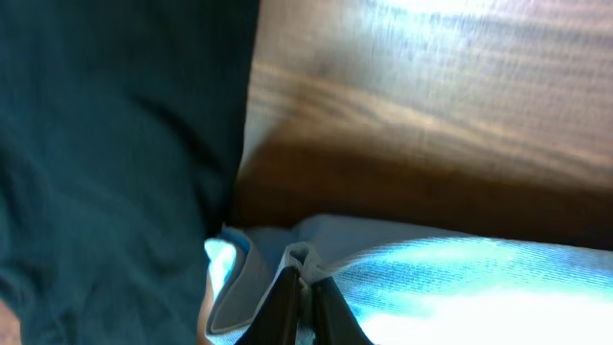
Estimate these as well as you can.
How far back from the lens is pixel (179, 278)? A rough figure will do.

0.20 m

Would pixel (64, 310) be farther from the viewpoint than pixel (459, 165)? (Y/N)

Y

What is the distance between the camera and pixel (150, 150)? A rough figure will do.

0.16 m

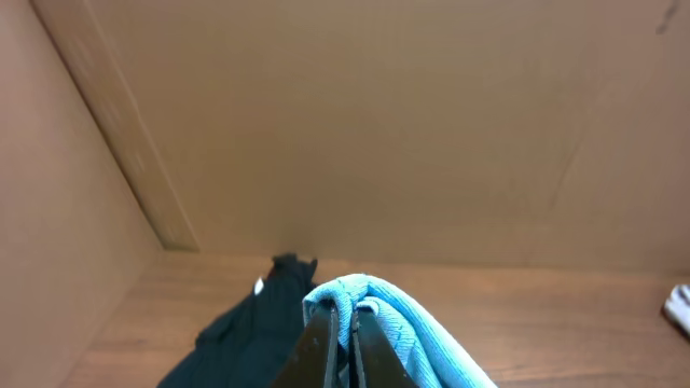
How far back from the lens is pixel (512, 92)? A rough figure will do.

0.58 m

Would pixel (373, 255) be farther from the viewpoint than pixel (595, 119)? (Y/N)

Y

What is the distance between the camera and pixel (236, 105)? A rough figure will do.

0.63 m

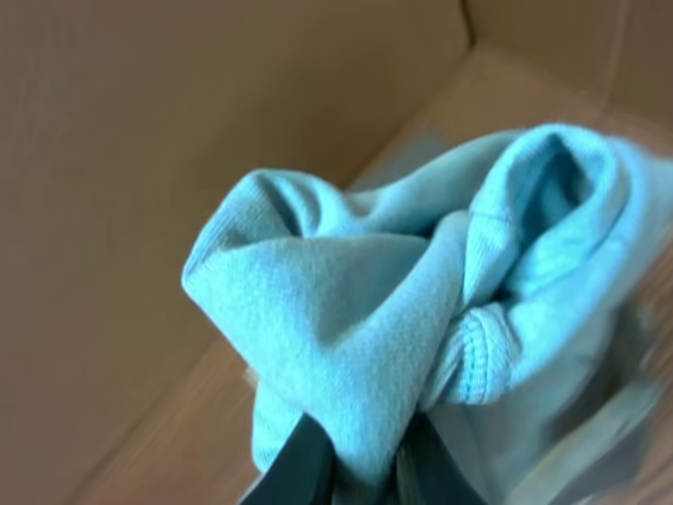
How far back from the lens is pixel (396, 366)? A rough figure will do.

0.08 m

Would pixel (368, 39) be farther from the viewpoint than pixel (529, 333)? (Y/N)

Y

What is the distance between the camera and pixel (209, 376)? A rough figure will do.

0.53 m

